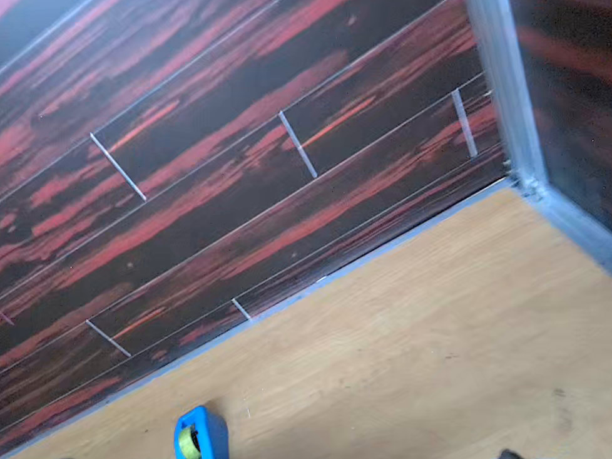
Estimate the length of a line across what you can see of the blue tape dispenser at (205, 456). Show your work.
Actual size ~ 6.6 cm
Endpoints: (176, 457), (228, 456)
Size in pixels = sqrt((228 - 176)**2 + (457 - 456)**2) = 52 px
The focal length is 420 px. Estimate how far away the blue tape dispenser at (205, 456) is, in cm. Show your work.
Distance = focal length * actual size / size in pixels = 420 * 6.6 / 52 = 53.3 cm
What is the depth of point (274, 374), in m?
0.620
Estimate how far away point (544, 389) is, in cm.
41.5
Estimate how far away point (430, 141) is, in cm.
59.8
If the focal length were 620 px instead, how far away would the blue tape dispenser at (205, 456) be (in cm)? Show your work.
Distance = focal length * actual size / size in pixels = 620 * 6.6 / 52 = 78.7 cm
